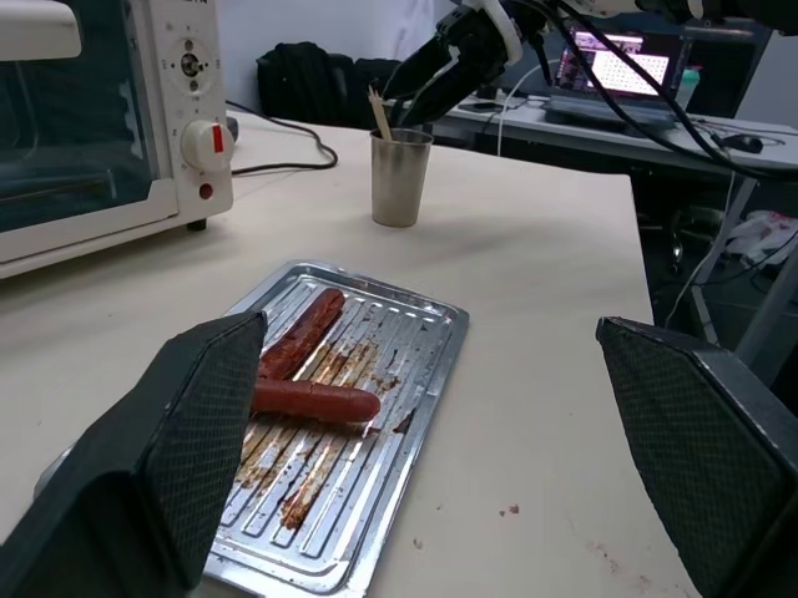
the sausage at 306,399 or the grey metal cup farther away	The grey metal cup.
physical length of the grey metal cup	3.6 inches.
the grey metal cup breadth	2.0 inches.
